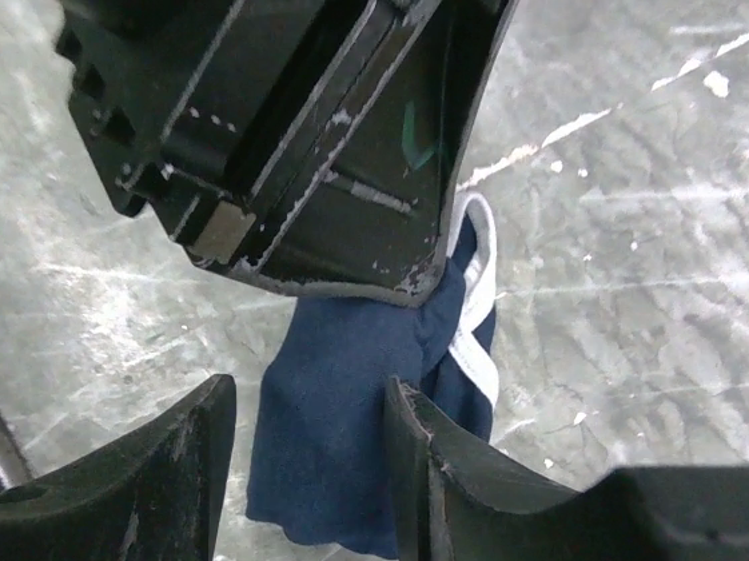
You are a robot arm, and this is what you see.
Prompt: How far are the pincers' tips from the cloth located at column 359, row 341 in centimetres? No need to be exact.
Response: around 2 cm

